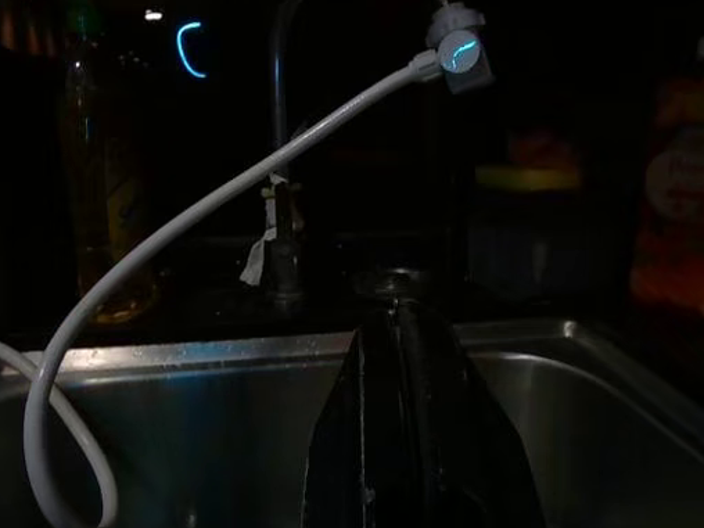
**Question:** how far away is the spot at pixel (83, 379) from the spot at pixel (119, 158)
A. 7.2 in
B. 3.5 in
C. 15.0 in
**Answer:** A

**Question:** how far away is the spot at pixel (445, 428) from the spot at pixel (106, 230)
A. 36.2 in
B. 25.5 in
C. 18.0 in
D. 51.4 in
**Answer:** C

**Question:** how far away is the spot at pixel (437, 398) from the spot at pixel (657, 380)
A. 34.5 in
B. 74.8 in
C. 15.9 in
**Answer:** C

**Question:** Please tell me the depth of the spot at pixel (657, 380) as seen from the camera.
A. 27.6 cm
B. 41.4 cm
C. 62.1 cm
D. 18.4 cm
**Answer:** B

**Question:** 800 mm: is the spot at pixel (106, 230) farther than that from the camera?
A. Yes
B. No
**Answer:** B

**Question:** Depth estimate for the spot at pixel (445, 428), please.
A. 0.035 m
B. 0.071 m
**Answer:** B

